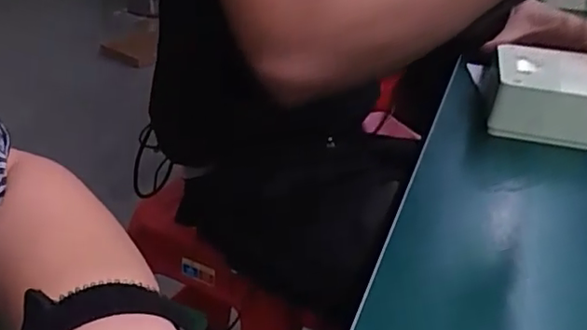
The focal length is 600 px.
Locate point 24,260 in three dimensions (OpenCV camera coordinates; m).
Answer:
(-0.118, 0.042, 0.248)

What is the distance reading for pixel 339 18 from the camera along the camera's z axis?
0.48 meters

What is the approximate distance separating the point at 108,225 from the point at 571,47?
0.64 m

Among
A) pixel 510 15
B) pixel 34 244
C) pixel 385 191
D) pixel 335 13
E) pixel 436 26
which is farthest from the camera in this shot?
pixel 510 15

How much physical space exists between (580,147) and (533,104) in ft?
0.21

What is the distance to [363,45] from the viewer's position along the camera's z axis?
20.03 inches

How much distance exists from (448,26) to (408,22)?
0.137ft

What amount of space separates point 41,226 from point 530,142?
54.4 cm

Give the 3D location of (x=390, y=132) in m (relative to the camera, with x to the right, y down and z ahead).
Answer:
(0.129, -0.042, 0.839)

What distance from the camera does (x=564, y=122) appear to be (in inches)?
25.40

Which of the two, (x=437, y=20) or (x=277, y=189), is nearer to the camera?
(x=437, y=20)

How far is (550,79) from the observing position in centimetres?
67.1

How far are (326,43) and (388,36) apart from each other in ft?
0.18

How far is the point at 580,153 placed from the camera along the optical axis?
2.122ft

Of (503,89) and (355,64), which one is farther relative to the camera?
(503,89)

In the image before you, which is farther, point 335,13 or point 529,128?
point 529,128

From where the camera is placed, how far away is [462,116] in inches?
27.24

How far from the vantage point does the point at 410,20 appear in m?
0.51

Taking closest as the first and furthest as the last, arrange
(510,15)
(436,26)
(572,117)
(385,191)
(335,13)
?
(335,13)
(436,26)
(572,117)
(385,191)
(510,15)

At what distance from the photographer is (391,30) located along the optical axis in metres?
0.51

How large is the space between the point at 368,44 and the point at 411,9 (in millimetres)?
41

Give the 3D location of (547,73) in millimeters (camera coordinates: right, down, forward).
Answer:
(266, -96, 686)

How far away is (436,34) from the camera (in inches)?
21.09
